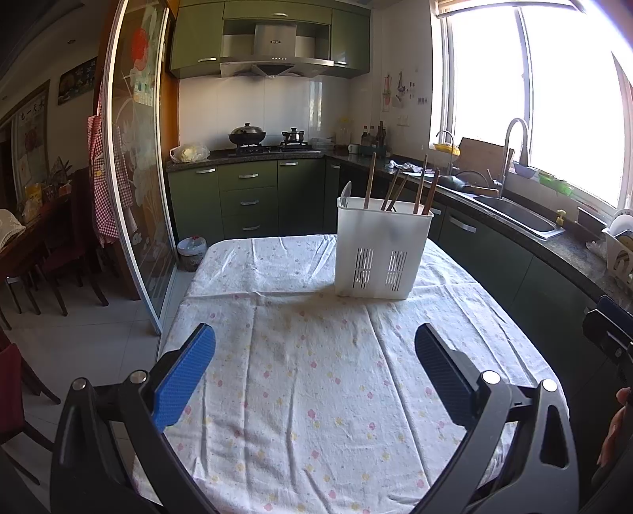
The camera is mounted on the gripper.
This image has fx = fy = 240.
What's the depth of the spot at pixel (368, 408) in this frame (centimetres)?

23.3 centimetres.

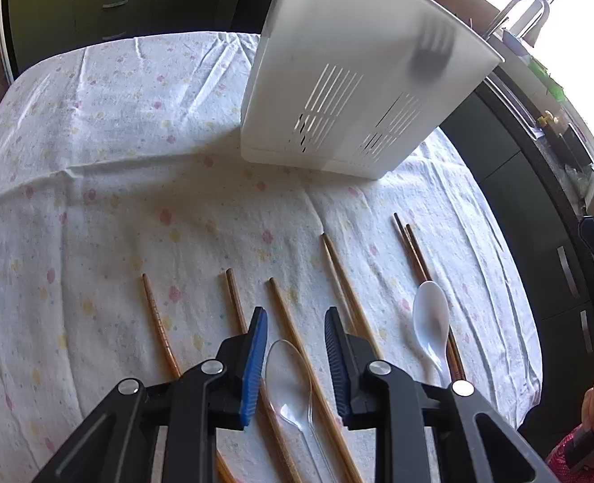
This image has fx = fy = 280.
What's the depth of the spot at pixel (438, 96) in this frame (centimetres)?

14.8 centimetres.

